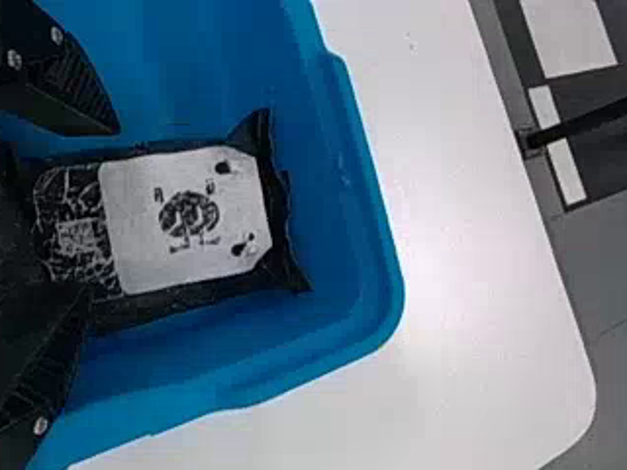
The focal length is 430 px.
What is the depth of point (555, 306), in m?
0.293
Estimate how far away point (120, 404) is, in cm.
13.4
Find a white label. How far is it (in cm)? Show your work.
Location: (189, 235)
Edges: (108, 231), (264, 201)
Size in pixels = √((264 - 108)² + (231 - 201)²) = 159 px
Physical size ≈ 6.6 cm
Depth = focal length · physical size / size in pixels = 430 · 6.6 / 159 = 17.8 cm
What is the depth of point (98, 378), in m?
0.149
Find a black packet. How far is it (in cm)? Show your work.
Location: (65, 200)
Edges: (37, 253), (288, 199)
Size in pixels = √((288 - 37)² + (253 - 199)²) = 257 px
Physical size ≈ 10.8 cm
Depth = focal length · physical size / size in pixels = 430 · 10.8 / 257 = 18.1 cm
